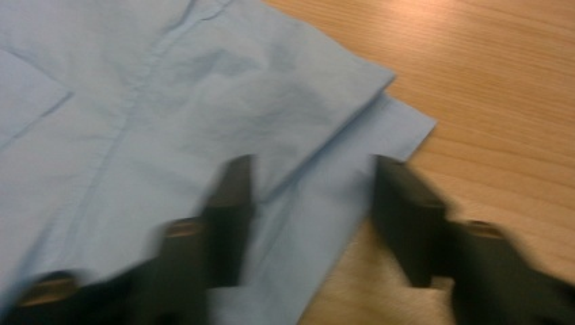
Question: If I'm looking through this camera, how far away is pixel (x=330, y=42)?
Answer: 140 millimetres

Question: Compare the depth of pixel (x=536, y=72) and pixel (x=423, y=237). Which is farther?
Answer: Pixel (x=536, y=72)

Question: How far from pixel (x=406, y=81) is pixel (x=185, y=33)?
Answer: 112 millimetres

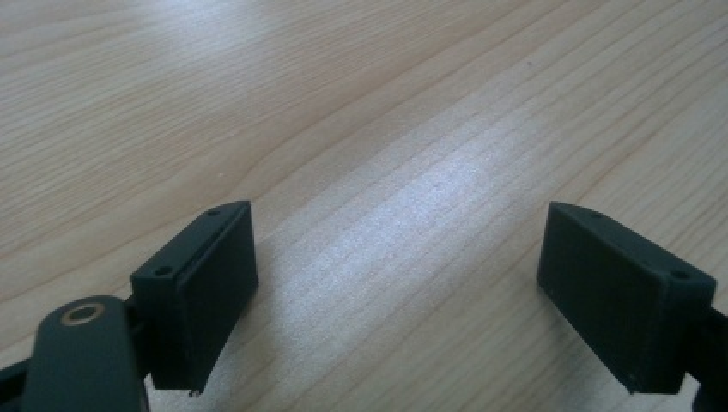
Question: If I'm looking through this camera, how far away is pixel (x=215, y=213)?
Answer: 83 millimetres

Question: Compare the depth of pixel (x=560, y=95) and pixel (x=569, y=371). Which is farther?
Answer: Pixel (x=560, y=95)

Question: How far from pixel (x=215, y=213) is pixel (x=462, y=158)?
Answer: 78 millimetres

